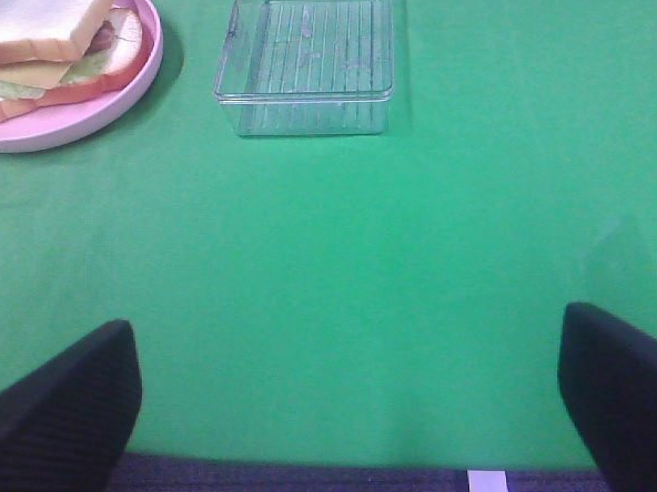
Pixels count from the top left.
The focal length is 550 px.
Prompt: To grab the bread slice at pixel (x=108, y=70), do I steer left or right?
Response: Confirmed: left.

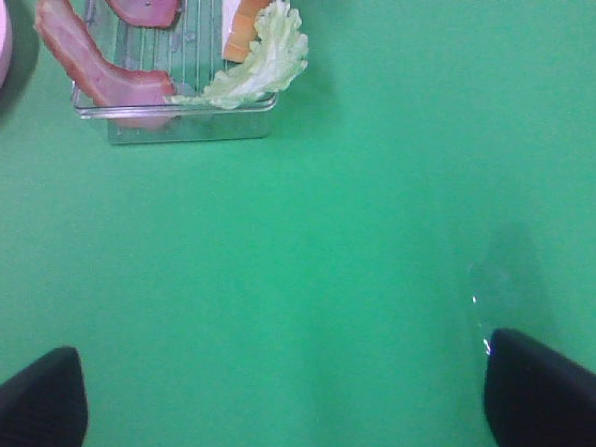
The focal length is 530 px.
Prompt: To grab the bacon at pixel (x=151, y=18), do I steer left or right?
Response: Confirmed: left.

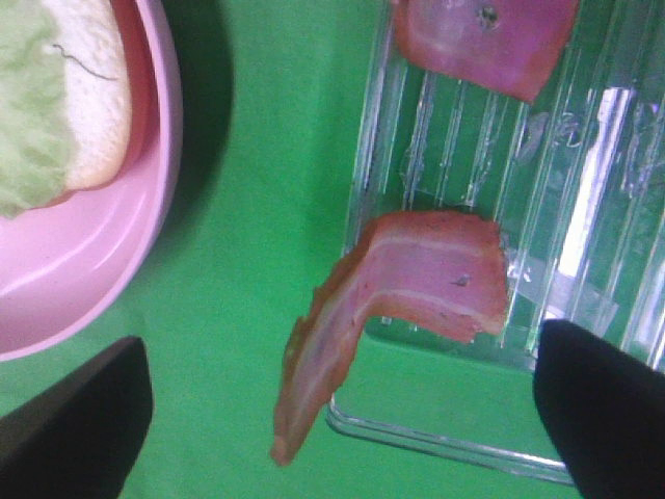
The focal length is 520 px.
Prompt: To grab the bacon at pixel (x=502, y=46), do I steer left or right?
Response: Confirmed: right.

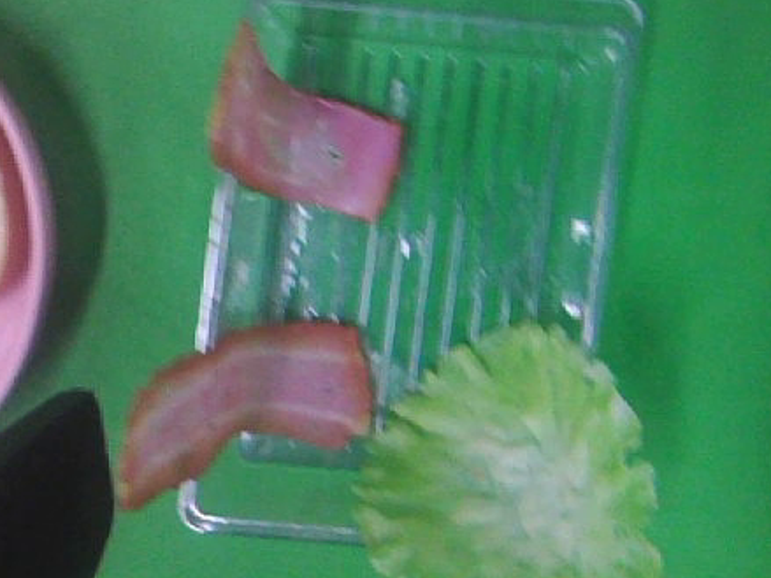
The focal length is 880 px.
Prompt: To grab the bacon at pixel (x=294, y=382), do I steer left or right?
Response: Confirmed: left.

